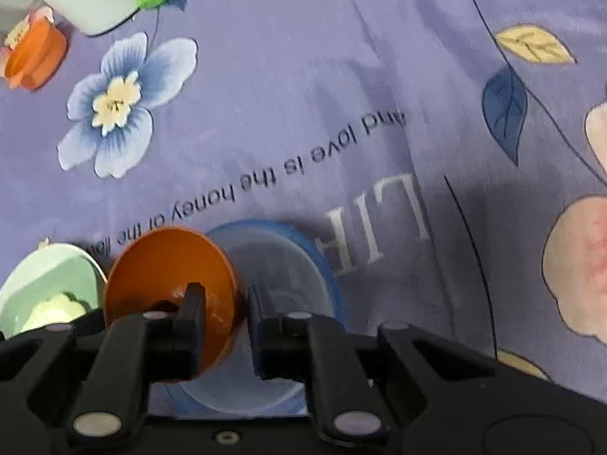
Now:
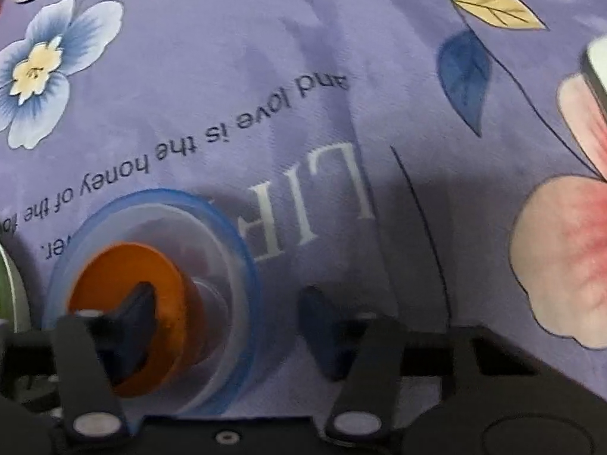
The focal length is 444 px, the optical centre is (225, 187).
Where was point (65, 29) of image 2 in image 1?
[141, 64]
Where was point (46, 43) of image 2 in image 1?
[123, 78]
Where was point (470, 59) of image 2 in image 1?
[509, 94]
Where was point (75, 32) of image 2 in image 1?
[151, 67]
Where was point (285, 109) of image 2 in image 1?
[353, 144]
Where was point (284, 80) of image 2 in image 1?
[351, 117]
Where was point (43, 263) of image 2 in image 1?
hidden
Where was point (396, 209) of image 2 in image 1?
[448, 230]
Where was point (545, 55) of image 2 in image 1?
[574, 87]
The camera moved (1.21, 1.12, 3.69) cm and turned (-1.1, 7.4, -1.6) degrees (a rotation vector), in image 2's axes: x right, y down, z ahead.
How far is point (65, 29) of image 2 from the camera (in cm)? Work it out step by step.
Match in image 1: (141, 64)
Lens distortion: too large to triangulate
Depth by eye ≈ 35.5 cm
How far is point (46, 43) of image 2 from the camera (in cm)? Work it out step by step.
Match in image 1: (123, 78)
Lens distortion: too large to triangulate
Depth by eye ≈ 36.0 cm
